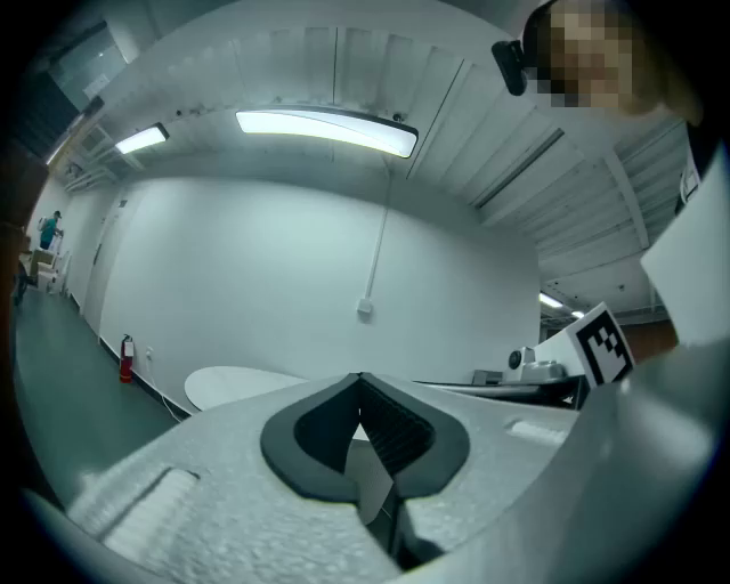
**Question:** The surface at (426, 193) or the surface at (275, 289), which one's closer?
[1] the surface at (275, 289)
[2] the surface at (426, 193)
**Answer:** 1

**Question:** The surface at (291, 318) and the surface at (275, 289): distance?
[1] 83 centimeters
[2] 13 centimeters
[3] 45 centimeters
[4] 24 centimeters
**Answer:** 4

**Question:** Report the depth value at the surface at (252, 258).
[1] 114 centimeters
[2] 250 centimeters
**Answer:** 1

